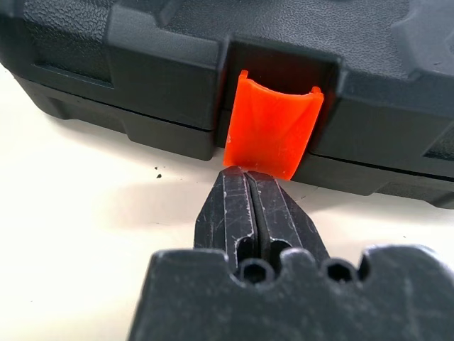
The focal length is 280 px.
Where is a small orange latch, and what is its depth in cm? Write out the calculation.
Pixel: (273, 128)
Opposite edges: (230, 117), (311, 135)
Size in pixels = sqrt((311 - 230)^2 + (135 - 117)^2) = 83 px
True size: about 2.7 cm
Depth = focal length * true size / size in pixels = 280 * 2.7 / 83 = 9.1 cm
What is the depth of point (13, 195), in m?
0.11
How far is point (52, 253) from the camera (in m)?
0.10
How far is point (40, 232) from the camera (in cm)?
10.5
